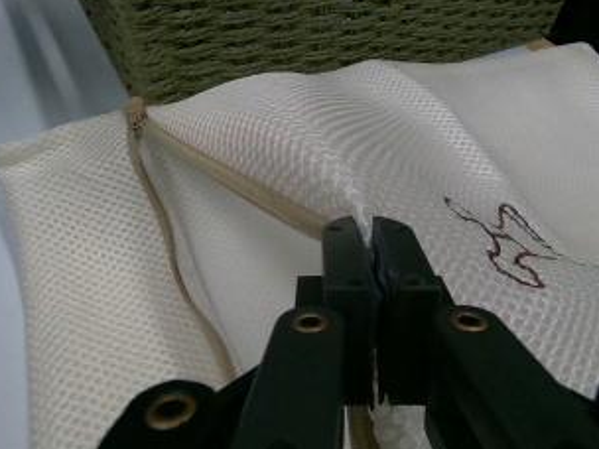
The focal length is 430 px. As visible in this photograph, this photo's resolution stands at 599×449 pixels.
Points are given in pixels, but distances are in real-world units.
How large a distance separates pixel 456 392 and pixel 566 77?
0.35 m

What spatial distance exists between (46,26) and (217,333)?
30.0cm

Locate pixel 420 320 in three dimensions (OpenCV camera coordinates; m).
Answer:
(0.022, 0.017, 0.076)

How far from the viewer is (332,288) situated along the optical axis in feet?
0.25

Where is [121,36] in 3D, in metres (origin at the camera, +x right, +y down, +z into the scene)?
(-0.105, -0.112, 0.260)

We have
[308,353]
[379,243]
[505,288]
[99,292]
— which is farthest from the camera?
[99,292]

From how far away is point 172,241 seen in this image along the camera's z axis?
205 mm

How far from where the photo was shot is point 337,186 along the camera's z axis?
5.43 inches

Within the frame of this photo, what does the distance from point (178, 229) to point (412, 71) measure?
0.21 metres

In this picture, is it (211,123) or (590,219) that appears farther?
(590,219)

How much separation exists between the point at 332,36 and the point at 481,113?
121mm

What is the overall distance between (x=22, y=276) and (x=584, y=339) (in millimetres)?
235

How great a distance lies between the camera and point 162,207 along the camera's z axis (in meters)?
0.21

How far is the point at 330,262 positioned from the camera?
86mm

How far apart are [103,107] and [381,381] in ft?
0.91

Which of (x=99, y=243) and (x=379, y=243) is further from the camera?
(x=99, y=243)

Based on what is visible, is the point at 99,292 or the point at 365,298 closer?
the point at 365,298

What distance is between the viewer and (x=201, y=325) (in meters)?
0.19

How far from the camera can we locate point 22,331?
0.648 ft

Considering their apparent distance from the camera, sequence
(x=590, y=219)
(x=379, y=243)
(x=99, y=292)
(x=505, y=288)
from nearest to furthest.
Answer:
(x=379, y=243) → (x=505, y=288) → (x=99, y=292) → (x=590, y=219)

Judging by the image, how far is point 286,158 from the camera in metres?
0.16

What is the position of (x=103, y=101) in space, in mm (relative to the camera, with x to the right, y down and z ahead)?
(-131, -83, 295)

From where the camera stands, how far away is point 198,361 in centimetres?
17.7
